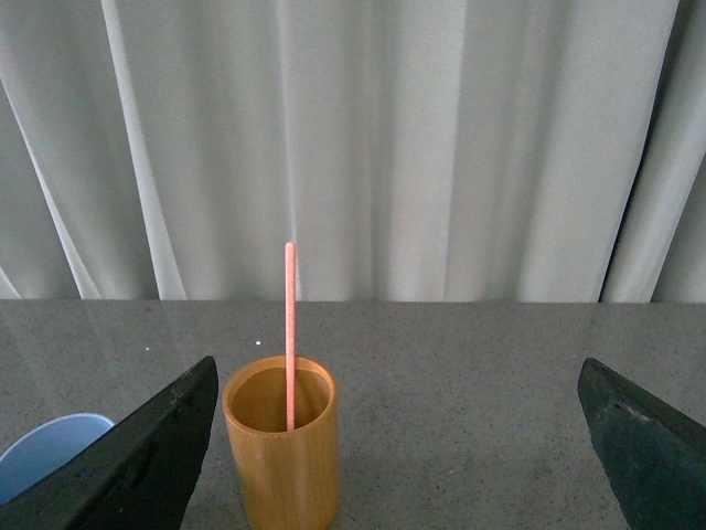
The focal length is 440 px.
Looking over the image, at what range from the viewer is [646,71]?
0.487 m

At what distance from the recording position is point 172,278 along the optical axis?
24.95 inches

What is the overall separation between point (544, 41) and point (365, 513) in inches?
20.41

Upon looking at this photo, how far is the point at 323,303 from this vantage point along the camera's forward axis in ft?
2.102

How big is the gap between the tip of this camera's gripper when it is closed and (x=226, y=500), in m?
0.347

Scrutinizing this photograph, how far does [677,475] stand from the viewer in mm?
72

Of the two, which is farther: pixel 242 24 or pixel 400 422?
pixel 242 24

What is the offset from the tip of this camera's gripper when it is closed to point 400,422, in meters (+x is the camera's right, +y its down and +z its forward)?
(0.040, 0.132, 0.347)

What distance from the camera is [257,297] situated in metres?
0.690

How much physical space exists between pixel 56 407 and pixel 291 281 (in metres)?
0.340

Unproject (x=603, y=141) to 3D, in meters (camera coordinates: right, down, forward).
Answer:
(0.305, -0.157, 0.530)

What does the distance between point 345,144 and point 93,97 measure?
0.319 m

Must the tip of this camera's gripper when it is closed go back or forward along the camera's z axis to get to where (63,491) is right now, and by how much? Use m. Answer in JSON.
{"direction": "back", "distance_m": 0.038}

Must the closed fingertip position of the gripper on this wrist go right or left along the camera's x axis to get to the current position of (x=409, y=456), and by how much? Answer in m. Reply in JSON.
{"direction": "right", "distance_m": 0.045}

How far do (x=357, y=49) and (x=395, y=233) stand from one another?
9.20 inches

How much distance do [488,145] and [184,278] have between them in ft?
1.480

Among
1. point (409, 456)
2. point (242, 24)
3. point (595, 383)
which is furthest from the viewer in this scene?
point (242, 24)

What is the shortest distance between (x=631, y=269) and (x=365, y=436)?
45.0 centimetres

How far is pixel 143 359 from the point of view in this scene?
0.539m

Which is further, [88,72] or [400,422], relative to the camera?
[88,72]

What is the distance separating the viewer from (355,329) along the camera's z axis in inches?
23.03

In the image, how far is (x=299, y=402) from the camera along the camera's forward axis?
35.8 centimetres

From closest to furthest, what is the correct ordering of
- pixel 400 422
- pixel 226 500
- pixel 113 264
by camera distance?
pixel 226 500, pixel 400 422, pixel 113 264

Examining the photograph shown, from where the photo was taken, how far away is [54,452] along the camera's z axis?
32.0 cm

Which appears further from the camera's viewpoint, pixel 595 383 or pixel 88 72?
pixel 88 72

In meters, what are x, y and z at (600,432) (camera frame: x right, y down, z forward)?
(0.052, 0.034, 0.091)

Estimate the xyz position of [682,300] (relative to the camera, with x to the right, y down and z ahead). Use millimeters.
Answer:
(480, 44, 636)
